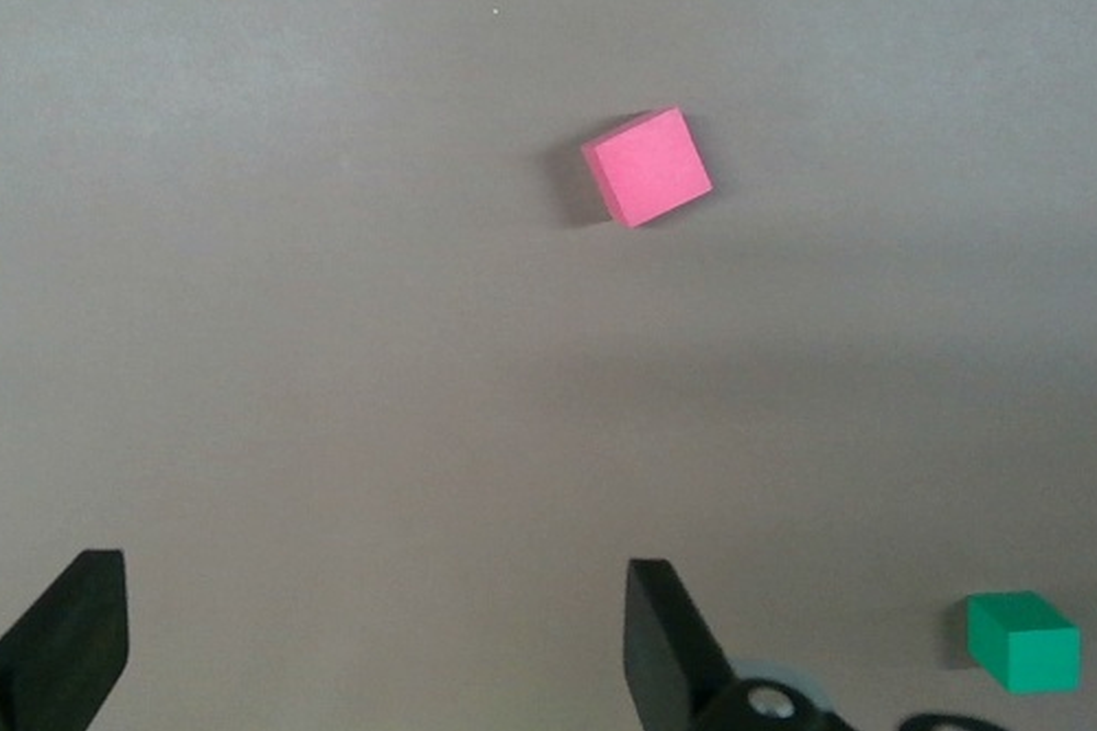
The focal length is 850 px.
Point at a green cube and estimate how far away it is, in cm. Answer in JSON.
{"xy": [1025, 642], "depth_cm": 60.9}
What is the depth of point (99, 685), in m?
0.140
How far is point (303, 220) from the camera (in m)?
0.625
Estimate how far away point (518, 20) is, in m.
0.595
